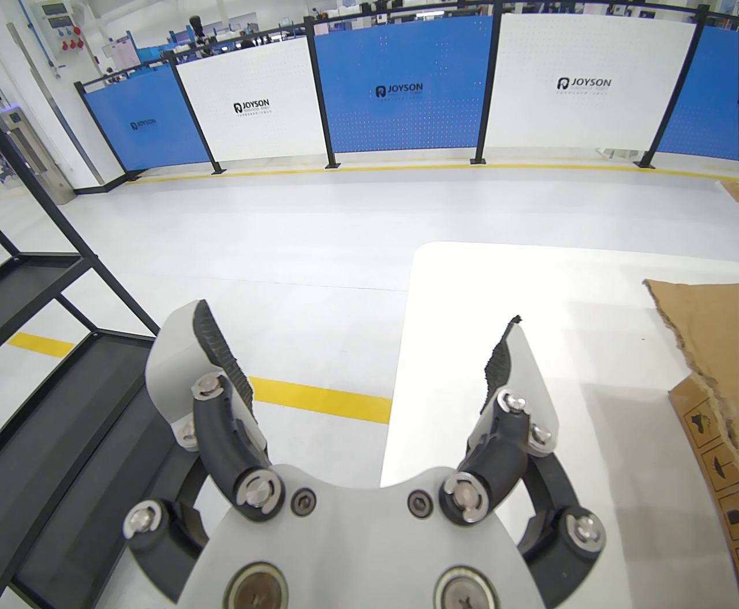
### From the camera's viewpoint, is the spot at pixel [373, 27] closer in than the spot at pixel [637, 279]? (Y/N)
N

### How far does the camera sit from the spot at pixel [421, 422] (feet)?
0.9 feet

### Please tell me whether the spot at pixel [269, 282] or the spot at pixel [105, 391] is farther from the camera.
the spot at pixel [269, 282]

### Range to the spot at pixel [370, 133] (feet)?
8.3 feet

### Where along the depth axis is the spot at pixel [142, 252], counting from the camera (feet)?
6.6 feet

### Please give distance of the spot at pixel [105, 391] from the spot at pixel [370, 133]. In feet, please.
8.9 feet

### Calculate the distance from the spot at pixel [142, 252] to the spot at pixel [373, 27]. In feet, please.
8.0 feet

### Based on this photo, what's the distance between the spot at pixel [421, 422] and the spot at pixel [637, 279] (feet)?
1.3 feet

